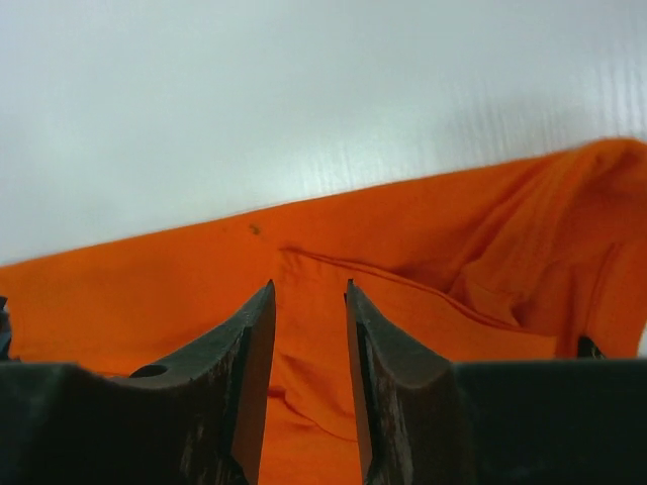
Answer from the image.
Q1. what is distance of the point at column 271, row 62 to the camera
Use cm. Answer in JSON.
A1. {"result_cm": 23.4}

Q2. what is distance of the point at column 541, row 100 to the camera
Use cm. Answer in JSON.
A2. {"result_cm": 17.7}

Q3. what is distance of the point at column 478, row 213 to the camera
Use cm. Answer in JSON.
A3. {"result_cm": 19.4}

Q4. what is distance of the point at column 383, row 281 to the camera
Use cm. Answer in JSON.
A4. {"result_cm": 21.6}

